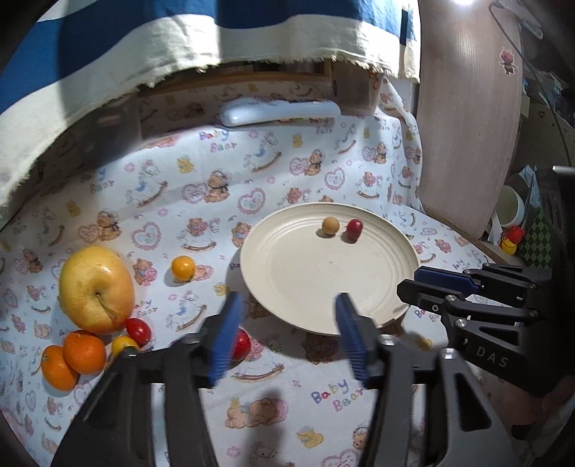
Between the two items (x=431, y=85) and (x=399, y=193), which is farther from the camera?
(x=399, y=193)

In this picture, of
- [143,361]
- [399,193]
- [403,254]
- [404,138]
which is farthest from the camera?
[399,193]

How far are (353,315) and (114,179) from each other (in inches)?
8.81

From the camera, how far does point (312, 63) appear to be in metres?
0.370

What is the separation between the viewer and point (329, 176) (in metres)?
0.307

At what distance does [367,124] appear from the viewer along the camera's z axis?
0.953ft

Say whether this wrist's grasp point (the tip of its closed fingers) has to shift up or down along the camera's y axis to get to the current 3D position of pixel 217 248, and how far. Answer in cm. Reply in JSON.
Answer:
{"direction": "up", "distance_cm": 2.4}

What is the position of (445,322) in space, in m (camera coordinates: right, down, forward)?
(0.098, 0.051, 0.103)

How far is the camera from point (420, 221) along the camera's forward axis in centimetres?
35.5

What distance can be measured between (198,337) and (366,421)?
0.143 metres

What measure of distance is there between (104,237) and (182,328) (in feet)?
0.425

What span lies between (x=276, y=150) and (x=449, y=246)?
0.974 feet

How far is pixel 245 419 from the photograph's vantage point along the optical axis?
122 millimetres

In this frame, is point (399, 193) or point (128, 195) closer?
point (128, 195)

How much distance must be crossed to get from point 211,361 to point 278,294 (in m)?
0.143

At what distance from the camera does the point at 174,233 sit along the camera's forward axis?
0.225 m

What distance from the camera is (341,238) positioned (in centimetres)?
27.5

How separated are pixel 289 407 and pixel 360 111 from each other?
0.380m

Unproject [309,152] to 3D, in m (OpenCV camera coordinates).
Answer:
(0.030, -0.111, 0.264)

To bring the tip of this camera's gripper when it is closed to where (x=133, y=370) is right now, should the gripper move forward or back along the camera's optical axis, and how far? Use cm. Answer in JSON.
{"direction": "back", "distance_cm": 7.5}

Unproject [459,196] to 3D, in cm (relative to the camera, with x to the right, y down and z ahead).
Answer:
(31.2, -7.8, 30.1)

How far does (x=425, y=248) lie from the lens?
279 millimetres

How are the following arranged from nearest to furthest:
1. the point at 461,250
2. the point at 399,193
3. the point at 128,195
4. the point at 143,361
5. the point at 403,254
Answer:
the point at 143,361
the point at 128,195
the point at 403,254
the point at 461,250
the point at 399,193

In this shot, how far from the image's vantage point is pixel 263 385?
14.6 cm

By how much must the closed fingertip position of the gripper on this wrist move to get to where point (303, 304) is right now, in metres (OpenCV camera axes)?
(0.017, 0.027, 0.072)

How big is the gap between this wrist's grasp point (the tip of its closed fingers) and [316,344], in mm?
76

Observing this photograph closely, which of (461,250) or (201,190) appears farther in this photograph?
(461,250)
